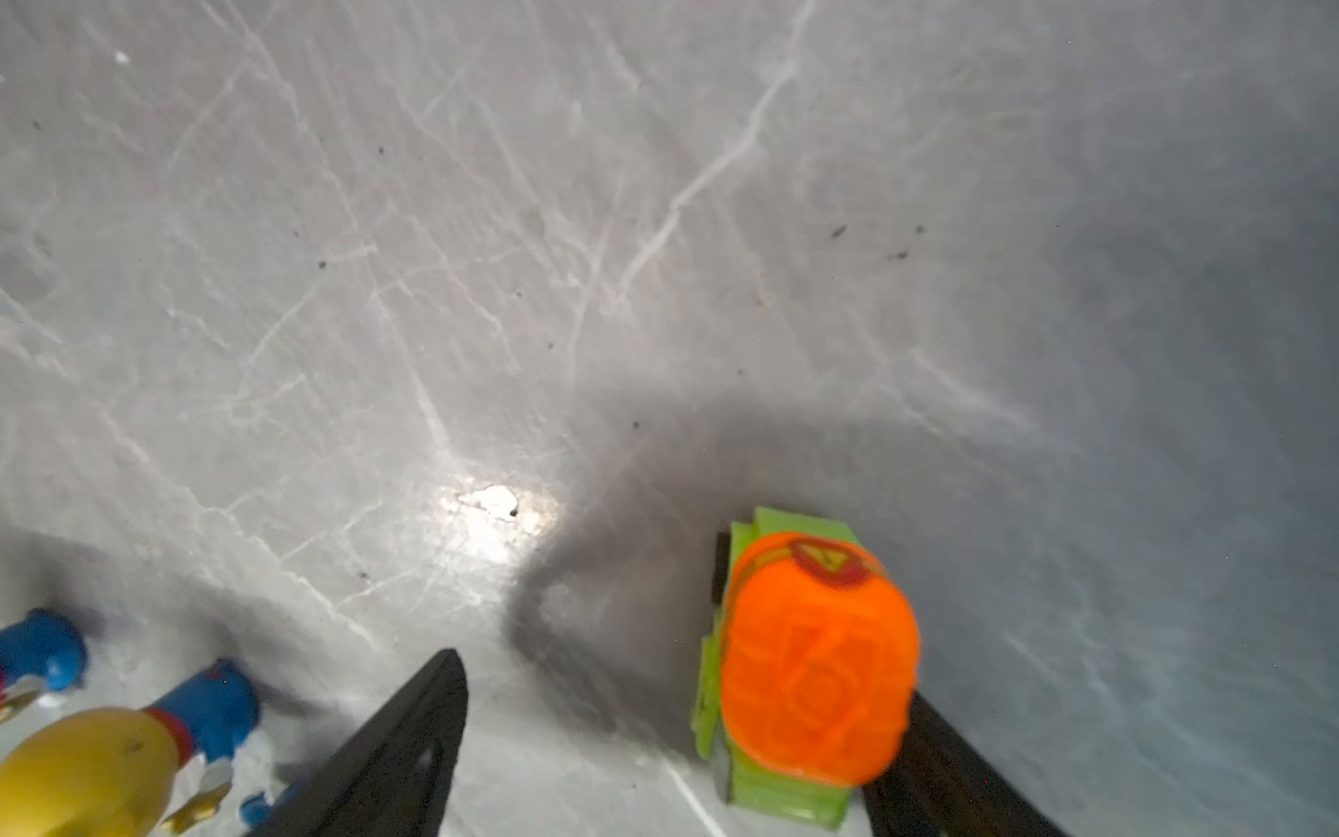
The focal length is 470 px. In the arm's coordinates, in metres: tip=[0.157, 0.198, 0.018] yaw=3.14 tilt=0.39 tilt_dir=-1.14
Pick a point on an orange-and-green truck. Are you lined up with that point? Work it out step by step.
Orange-and-green truck: at (814, 681)
Where the gripper would land: (665, 648)
Offset right in the image ≈ 0.025 m
Offset up in the image ≈ 0.020 m, after correcting for the viewing angle (in raw pixels, the point is below the landing spot)
Image right, in the arm's axes = (cos(yaw), sin(yaw)) = (cos(3.14), sin(3.14)) = (-1.000, 0.002)
Image up, in the arm's axes = (-sin(yaw), cos(yaw)) = (-0.002, -1.000)
Move = offset right · image right + offset up · image up = 0.025 · (-1.000, 0.002) + 0.020 · (-0.002, -1.000) = (-0.025, -0.020) m
New position = tip + move = (0.157, 0.198) + (-0.025, -0.020) = (0.132, 0.178) m
Length of the move = √((-0.025)² + (-0.020)²) = 0.032 m
Lined up (within 0.02 m)? 0.032 ≥ 0.02, so no
